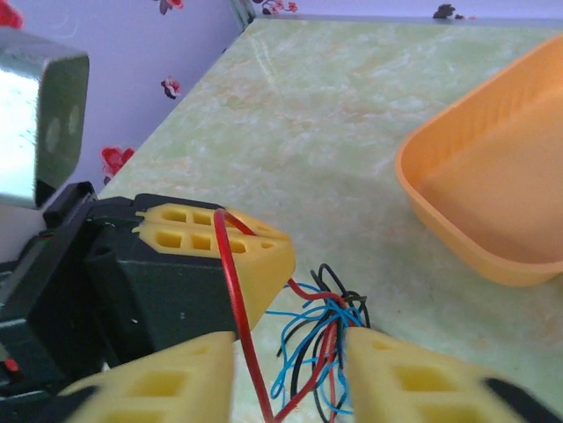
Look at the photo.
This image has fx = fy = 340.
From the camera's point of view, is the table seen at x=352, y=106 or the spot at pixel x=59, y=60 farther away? The table seen at x=352, y=106.
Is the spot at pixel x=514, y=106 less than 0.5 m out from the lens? Yes.
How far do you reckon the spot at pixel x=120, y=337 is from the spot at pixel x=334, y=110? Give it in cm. 39.8 cm.
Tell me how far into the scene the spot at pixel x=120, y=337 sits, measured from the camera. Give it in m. 0.134 m.
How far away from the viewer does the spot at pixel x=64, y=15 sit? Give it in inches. 19.6 in.
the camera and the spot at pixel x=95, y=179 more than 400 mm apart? Yes.
